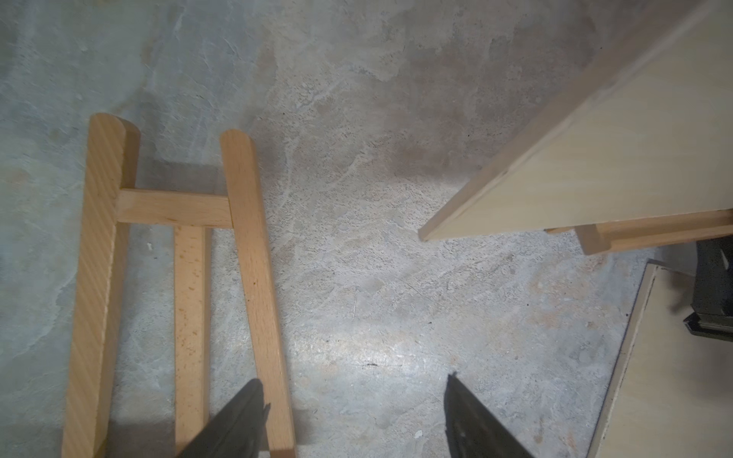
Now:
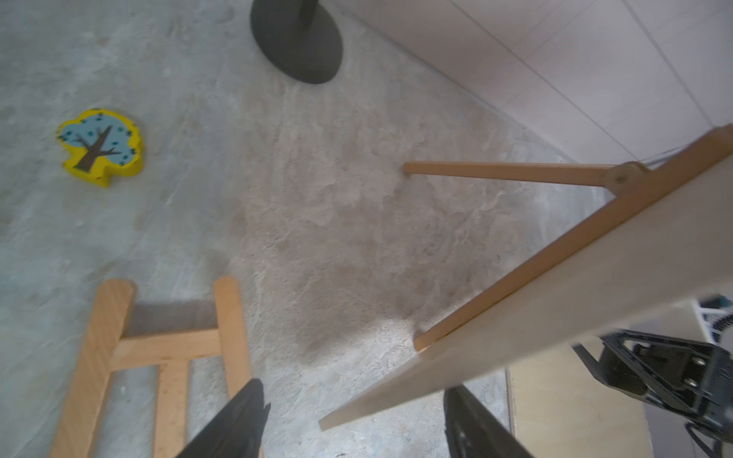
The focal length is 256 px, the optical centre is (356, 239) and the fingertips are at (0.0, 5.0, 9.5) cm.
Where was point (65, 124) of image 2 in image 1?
out of view
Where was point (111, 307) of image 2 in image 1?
[106, 148]
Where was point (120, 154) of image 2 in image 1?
out of view
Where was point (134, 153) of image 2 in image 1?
out of view
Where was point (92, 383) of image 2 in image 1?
[101, 229]
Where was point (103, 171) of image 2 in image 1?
out of view
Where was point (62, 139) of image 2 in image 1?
out of view
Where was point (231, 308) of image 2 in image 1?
[243, 174]
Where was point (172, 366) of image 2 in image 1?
[186, 231]
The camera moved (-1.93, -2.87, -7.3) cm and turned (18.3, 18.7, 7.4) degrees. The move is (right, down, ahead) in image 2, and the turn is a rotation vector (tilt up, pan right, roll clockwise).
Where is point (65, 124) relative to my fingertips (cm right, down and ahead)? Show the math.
Same point in image 1: out of view, so can't triangulate
Depth ≈ 18.9 cm
Right of the camera ≈ -21.5 cm
Down from the camera ≈ -8.1 cm
From the fingertips = (right, down, depth) - fingertips = (-21.5, -8.1, 18.9) - (0.0, 5.0, 9.5) = (-21.5, -13.1, 9.4) cm
Between the fingers? no
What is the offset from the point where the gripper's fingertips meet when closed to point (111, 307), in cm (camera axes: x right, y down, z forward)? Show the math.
Same point in image 1: (106, 148)
Lens distortion: small
With the camera's turn undone = (106, 148) rotated by (-18.3, -18.7, -7.4) degrees = (-129, 264)
Shift in x = -129 - 111 = -240 px
Pixels from centre = -129 - 356 = -485 px
Depth = (focal length * move right - pixels from centre * move ahead) / shift = (256 * (-1.93) - (-485) * (-7.3)) / (-240) = (-494.08 - 3540.5) / (-240) = -4034.58 / (-240) = 16.8 cm
Right of the camera ≈ -16.1 cm
Down from the camera ≈ 4.1 cm
From the fingertips = (right, down, depth) - fingertips = (-16.1, 4.1, 16.8) - (0.0, 5.0, 9.5) = (-16.1, -0.9, 7.3) cm
Between the fingers? no
